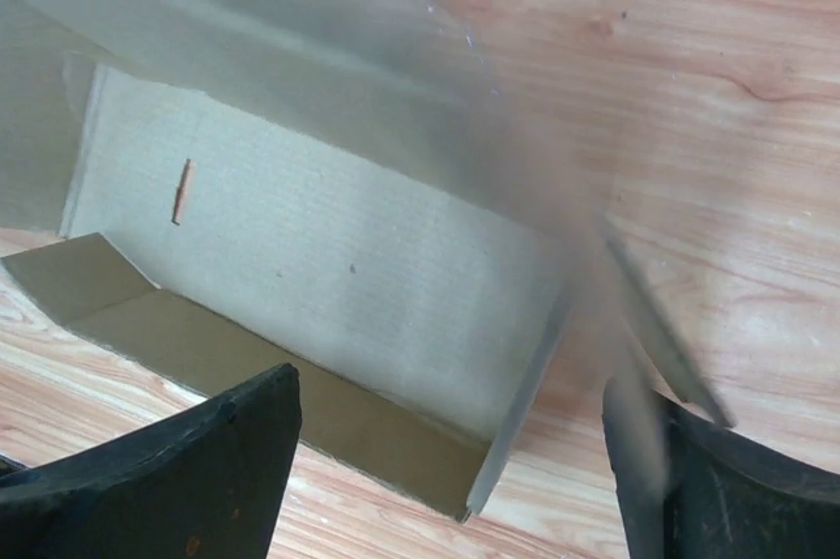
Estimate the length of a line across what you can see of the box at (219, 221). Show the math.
Actual size ≈ 14.6 cm
Edges: (148, 368), (309, 39)
Apparent size = √((309 - 148)² + (368 - 39)²) = 366 px
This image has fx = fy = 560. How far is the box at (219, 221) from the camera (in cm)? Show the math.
Depth = focal length × actual size / apparent size = 560 × 14.6 / 366 = 22.3 cm
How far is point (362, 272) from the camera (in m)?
0.23
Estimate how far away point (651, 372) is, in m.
0.20
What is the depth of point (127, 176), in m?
0.25
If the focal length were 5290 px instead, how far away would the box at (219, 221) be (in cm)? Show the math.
Depth = focal length × actual size / apparent size = 5290 × 14.6 / 366 = 211.0 cm
